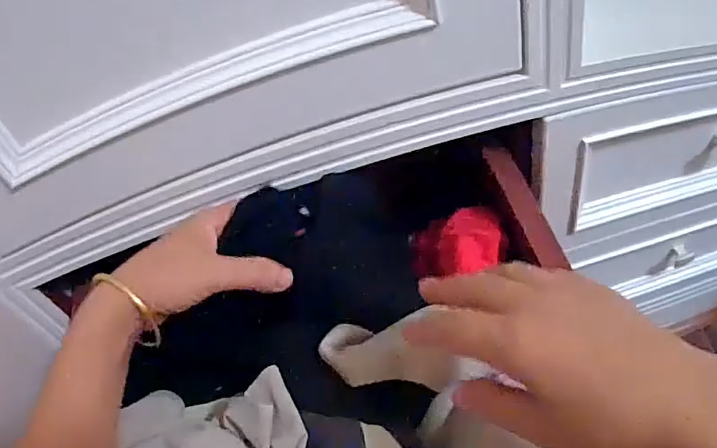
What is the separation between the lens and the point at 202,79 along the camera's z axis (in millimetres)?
337

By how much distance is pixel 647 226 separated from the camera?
59.5 centimetres

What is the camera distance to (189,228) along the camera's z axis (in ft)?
1.256

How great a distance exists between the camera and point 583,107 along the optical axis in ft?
1.393

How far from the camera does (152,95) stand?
337 mm

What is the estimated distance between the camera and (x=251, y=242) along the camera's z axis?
1.261 feet

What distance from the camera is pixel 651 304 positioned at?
76.4 centimetres

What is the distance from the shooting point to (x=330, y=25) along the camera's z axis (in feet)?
1.123
